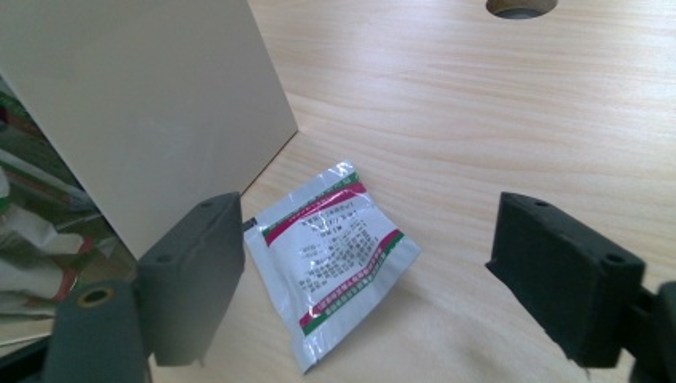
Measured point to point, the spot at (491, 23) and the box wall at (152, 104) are 24.2 centimetres apart.
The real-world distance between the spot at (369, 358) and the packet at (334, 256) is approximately 4.8 centimetres.
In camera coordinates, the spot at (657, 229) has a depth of 14.9 centimetres.
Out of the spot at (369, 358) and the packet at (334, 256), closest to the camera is the spot at (369, 358).
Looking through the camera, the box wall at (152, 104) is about 14.4 centimetres away.
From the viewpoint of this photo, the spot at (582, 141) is 18.2 centimetres away.
